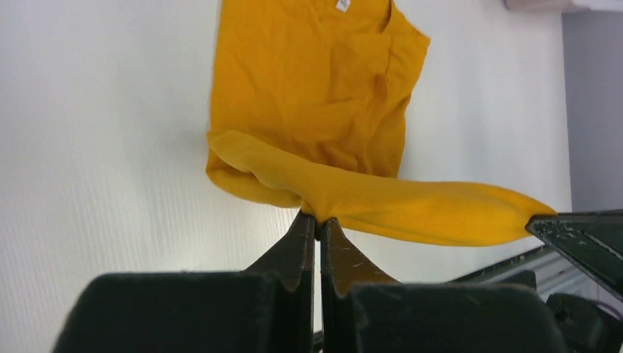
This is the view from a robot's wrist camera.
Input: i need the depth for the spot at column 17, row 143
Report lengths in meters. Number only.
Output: 0.249
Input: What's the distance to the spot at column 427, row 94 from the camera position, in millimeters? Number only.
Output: 434
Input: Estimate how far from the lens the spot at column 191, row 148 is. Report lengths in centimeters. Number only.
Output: 30.5
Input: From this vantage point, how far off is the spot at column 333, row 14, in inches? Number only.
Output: 14.4
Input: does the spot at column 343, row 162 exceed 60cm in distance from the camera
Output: No.
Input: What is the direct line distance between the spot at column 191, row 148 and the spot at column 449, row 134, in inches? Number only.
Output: 13.6
